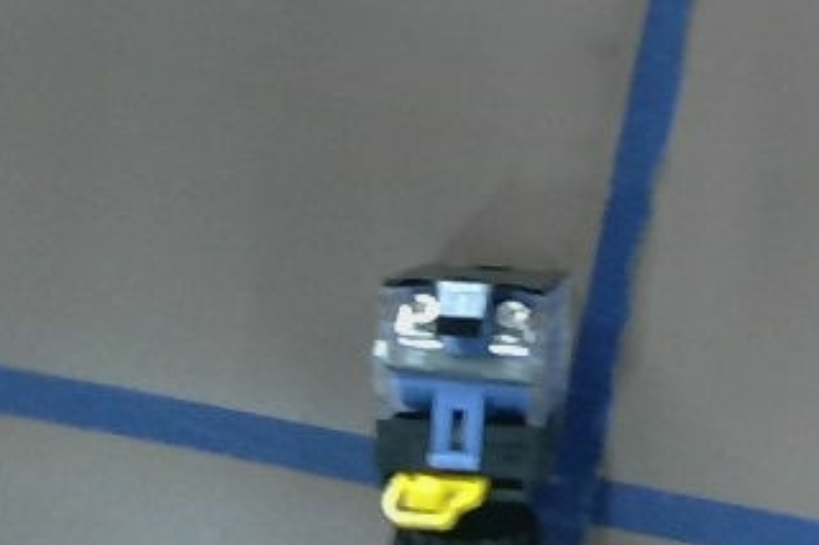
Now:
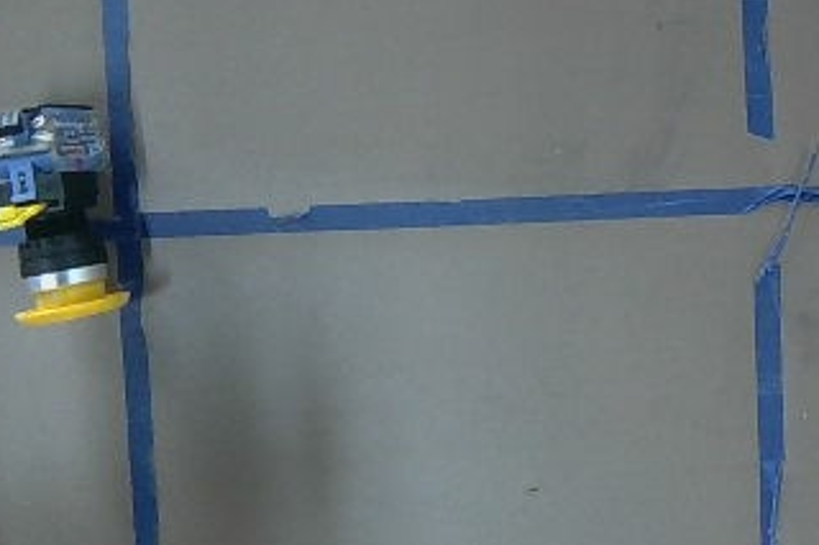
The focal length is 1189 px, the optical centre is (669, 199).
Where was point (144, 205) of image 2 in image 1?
[613, 467]
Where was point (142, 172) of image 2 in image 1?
[622, 404]
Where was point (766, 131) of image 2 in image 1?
out of view
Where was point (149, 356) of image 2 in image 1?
out of view
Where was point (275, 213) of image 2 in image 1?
out of view
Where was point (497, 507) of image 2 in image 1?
out of view
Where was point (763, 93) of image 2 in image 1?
out of view
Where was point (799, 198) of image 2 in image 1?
out of view
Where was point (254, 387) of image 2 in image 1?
out of view
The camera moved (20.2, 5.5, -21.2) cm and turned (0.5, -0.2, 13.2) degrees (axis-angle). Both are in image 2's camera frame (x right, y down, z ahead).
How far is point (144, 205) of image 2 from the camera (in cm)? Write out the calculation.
Same point in image 1: (613, 467)
Lens distortion: small
Without the rotation = (613, 467) rotated by (-0.5, 0.2, -13.2) degrees = (681, 483)
Parallax in x = 681 − 144 = 537 px
Pixels from centre = 681 − 669 = 12 px
Depth = (focal length × move right − pixels from centre × move ahead) ÷ parallax = (1189 × 20.2 − 12 × (-21.2)) ÷ 537 = (24017.8 − (-254.4)) ÷ 537 = 24272.2 ÷ 537 = 45.2 cm
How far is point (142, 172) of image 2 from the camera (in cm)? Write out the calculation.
Same point in image 1: (622, 404)
Lens distortion: small
Without the rotation = (622, 404) rotated by (-0.5, 0.2, -13.2) degrees = (675, 419)
Parallax in x = 675 − 142 = 533 px
Pixels from centre = 675 − 669 = 6 px
Depth = (focal length × move right − pixels from centre × move ahead) ÷ parallax = (1189 × 20.2 − 6 × (-21.2)) ÷ 533 = (24017.8 − (-127.2)) ÷ 533 = 24145 ÷ 533 = 45.3 cm
